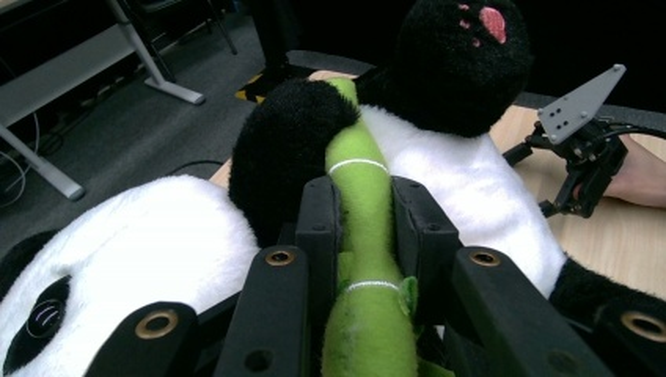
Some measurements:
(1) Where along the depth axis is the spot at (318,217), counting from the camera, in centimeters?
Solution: 8.4 cm
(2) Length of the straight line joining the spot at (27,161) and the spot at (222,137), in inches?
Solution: 36.2 in
